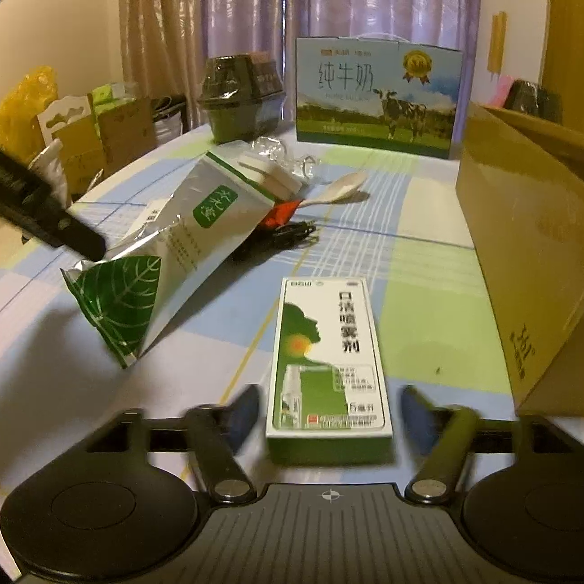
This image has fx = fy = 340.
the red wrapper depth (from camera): 11.9 in
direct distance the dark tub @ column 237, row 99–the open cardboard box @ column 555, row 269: 21.2 in
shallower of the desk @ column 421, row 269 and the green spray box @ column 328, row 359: the green spray box
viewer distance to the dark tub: 18.3 in
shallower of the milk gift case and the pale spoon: the pale spoon
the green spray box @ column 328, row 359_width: 2.1 in
